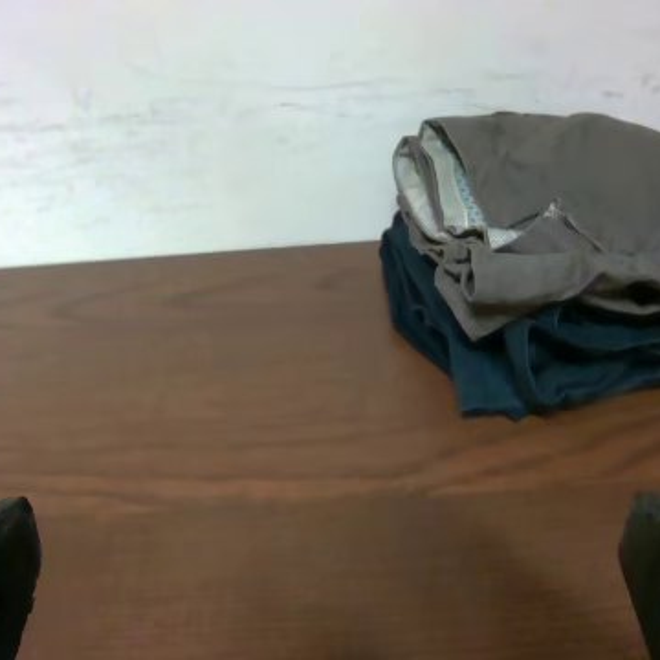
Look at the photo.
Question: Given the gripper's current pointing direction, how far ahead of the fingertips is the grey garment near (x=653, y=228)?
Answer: Around 333 mm

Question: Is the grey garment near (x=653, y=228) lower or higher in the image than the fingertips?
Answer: Higher

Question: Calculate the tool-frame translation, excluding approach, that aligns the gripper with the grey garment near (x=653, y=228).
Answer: Right 226 mm / down 37 mm

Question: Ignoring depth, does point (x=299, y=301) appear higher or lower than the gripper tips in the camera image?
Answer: Higher

